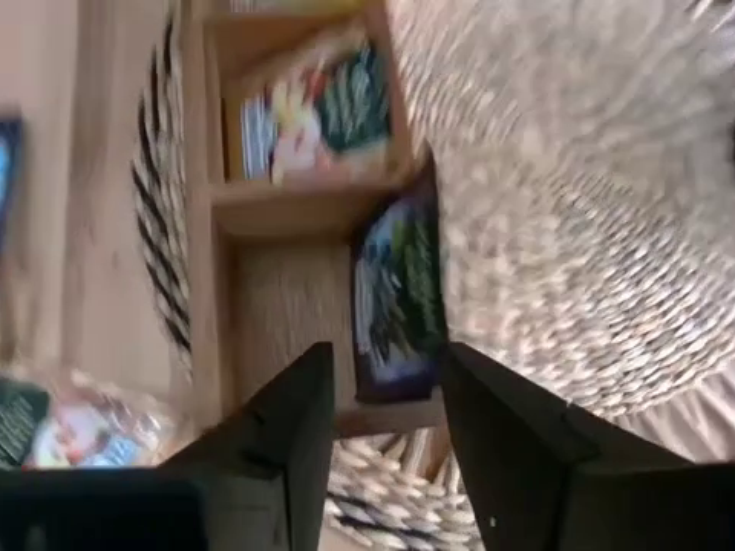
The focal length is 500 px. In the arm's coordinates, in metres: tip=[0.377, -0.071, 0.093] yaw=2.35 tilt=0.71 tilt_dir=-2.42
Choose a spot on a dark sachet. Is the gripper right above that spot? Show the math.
Dark sachet: pixel (395, 299)
Going straight down, the gripper lands at: (376, 391)
Error right in the picture ≈ 0.005 m
Error up in the picture ≈ 0.027 m
Picture right, in the arm's axes = (cos(yaw), sin(yaw)) = (cos(2.35), sin(2.35)) = (-0.703, 0.711)
Picture up, in the arm's axes = (-sin(yaw), cos(yaw)) = (-0.711, -0.703)
Move = error right × picture right + error up × picture up = 0.005 × (-0.703, 0.711) + 0.027 × (-0.711, -0.703) = (-0.023, -0.015) m
New position = tip + move = (0.377, -0.071) + (-0.023, -0.015) = (0.354, -0.086) m
Distance to move = √((-0.023)² + (-0.015)²) = 0.027 m
Lined up (within 0.02 m)? 0.027 ≥ 0.02, so no
